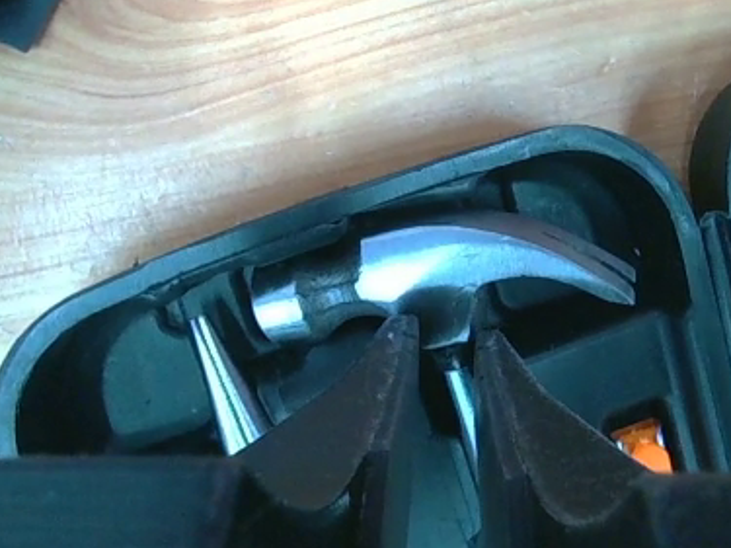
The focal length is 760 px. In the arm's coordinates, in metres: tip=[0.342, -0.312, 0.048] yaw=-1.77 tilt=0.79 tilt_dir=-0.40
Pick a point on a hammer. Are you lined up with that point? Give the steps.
Hammer: pixel (425, 270)
Spot straight below the gripper: (444, 341)
Offset right in the image ≈ -0.005 m
Offset up in the image ≈ 0.014 m
Image right, in the arm's axes = (cos(yaw), sin(yaw)) = (cos(-1.77), sin(-1.77)) = (-0.198, -0.980)
Image up, in the arm's axes = (-sin(yaw), cos(yaw)) = (0.980, -0.198)
Move = offset right · image right + offset up · image up = -0.005 · (-0.198, -0.980) + 0.014 · (0.980, -0.198) = (0.015, 0.002) m
New position = tip + move = (0.342, -0.312) + (0.015, 0.002) = (0.357, -0.310) m
Length of the move = √(0.015² + 0.002²) = 0.015 m
Lined up (within 0.02 m)? 0.015 < 0.02, so yes
